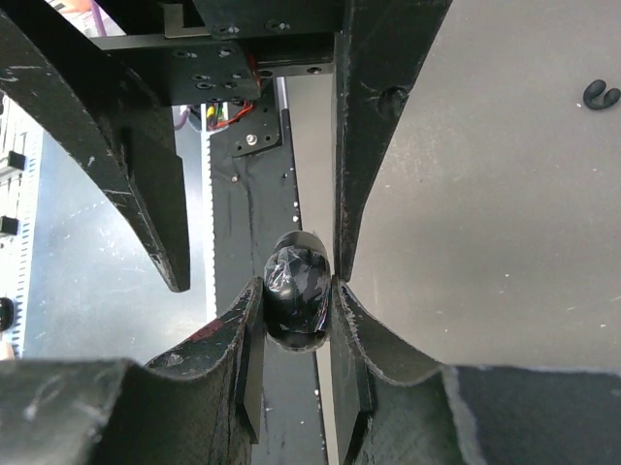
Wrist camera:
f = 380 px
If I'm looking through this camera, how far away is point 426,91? I'd say 40.3 centimeters.
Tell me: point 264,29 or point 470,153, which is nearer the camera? The closer one is point 264,29.
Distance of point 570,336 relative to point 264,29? My estimate is 33.5 centimeters.
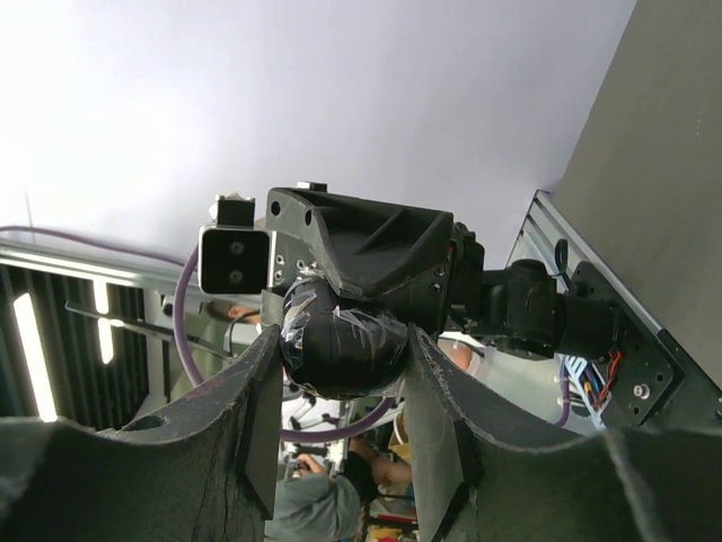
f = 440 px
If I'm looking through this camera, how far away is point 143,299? I'd say 366.9 centimeters.
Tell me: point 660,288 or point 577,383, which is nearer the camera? The closer one is point 660,288.
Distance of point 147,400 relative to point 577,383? My estimate is 477.6 centimeters.
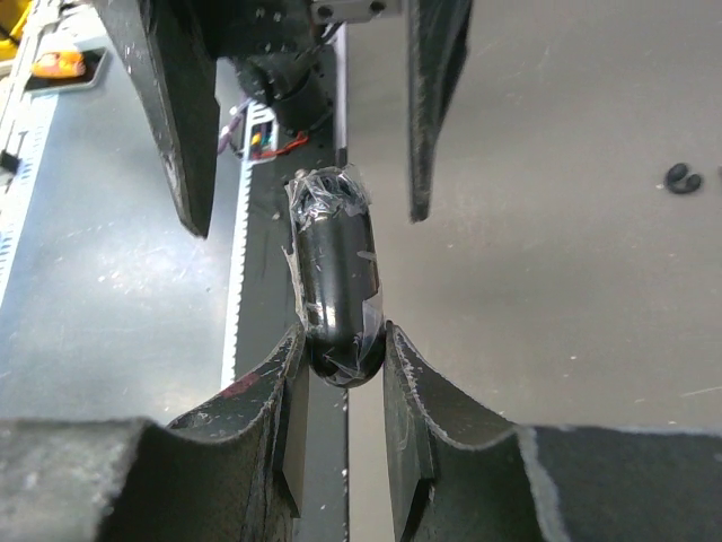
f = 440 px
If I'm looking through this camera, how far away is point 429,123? I'd say 12.5 centimeters.
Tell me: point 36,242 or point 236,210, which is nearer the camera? The closer one is point 236,210.
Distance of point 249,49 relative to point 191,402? My estimate is 36.7 centimeters.
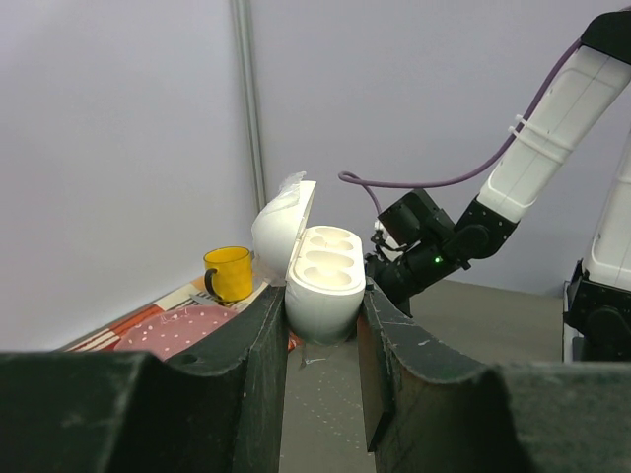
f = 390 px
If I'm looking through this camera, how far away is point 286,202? I'd say 13.0 centimeters.
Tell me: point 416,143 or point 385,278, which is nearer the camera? The closer one is point 385,278.
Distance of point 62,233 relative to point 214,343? My estimate is 69.5 centimeters.
